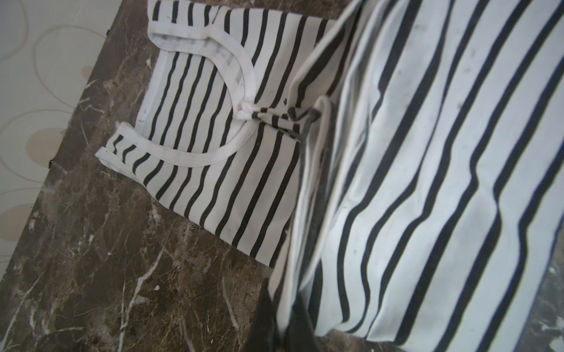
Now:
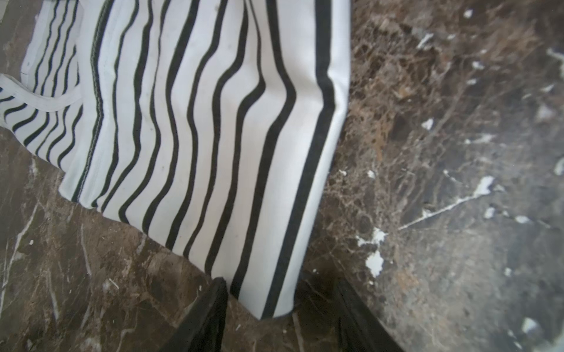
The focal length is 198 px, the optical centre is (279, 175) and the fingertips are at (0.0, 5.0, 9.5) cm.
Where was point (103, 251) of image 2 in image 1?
[252, 307]
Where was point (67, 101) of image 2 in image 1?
[207, 161]
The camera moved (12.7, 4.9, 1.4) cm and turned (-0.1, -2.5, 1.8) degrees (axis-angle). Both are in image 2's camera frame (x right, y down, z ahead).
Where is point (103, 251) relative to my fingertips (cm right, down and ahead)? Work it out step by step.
Match in image 1: (252, 307)
Lens distortion: small
Without the rotation = (252, 307) rotated by (0.1, 2.5, -1.8) degrees = (265, 307)
Shift in x = 265 - 103 = 162 px
Pixels from centre = 265 - 279 = -14 px
Depth = (focal length × move right - pixels from centre × move ahead) / shift = (198 × 12.7 - (-14) × 1.4) / 162 = (2514.6 - (-19.6)) / 162 = 2534.2 / 162 = 15.6 cm
Right of the camera ≈ -13.9 cm
Down from the camera ≈ 5.7 cm
From the fingertips = (right, down, depth) - fingertips = (-13.9, 5.7, 15.6) - (0.0, 5.0, 9.5) = (-13.9, 0.7, 6.1) cm
Would closing now pinch that exact spot? no
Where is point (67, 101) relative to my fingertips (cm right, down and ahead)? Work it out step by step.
Match in image 1: (207, 161)
Lens distortion: small
Without the rotation = (207, 161) rotated by (0.1, 2.5, -1.8) degrees = (216, 163)
Shift in x = 216 - 67 = 149 px
Pixels from centre = 216 - 279 = -63 px
Depth = (focal length × move right - pixels from centre × move ahead) / shift = (198 × 12.7 - (-63) × 1.4) / 149 = (2514.6 - (-88.2)) / 149 = 2602.8 / 149 = 17.5 cm
Right of the camera ≈ -18.9 cm
Down from the camera ≈ -6.1 cm
From the fingertips = (right, down, depth) - fingertips = (-18.9, -6.1, 17.5) - (0.0, 5.0, 9.5) = (-18.9, -11.1, 8.0) cm
Would closing now pinch that exact spot? no
